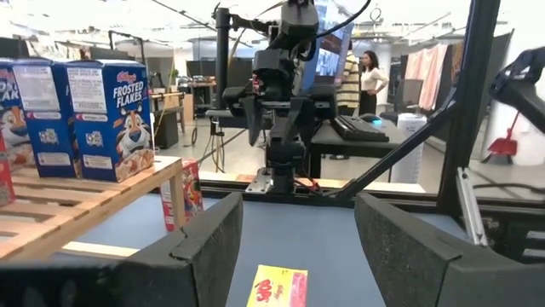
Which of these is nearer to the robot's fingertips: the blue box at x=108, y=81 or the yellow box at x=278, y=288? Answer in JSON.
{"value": "yellow box"}
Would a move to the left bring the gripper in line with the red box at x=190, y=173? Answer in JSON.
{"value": true}
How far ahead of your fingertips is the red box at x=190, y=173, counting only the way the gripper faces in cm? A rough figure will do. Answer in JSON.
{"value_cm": 38}
